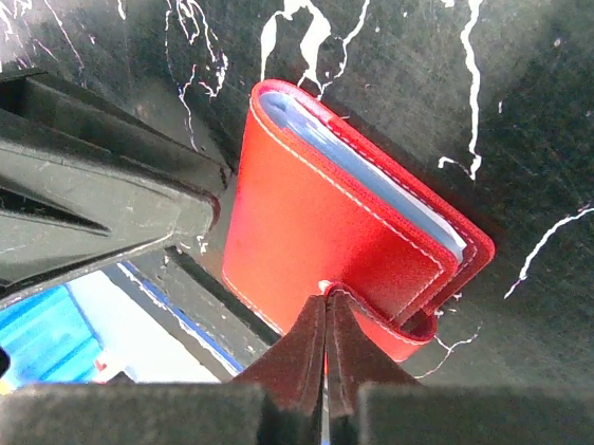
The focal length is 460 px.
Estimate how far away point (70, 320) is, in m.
0.593
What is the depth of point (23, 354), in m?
0.543
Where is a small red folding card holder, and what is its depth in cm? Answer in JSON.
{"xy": [342, 227], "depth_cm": 12.9}
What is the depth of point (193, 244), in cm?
24.2
